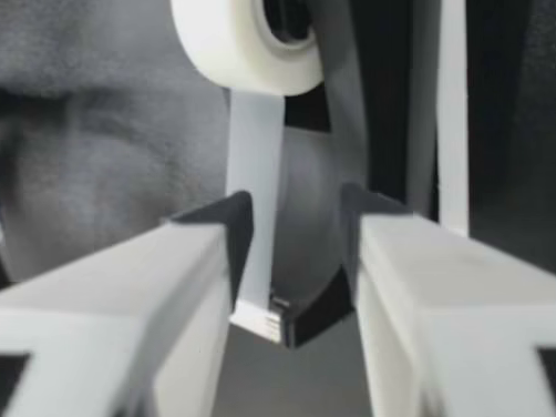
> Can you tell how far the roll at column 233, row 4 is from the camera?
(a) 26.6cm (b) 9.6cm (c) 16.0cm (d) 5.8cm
c
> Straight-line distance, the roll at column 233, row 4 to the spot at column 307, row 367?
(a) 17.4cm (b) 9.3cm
a
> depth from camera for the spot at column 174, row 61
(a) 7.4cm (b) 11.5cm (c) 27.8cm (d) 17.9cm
c
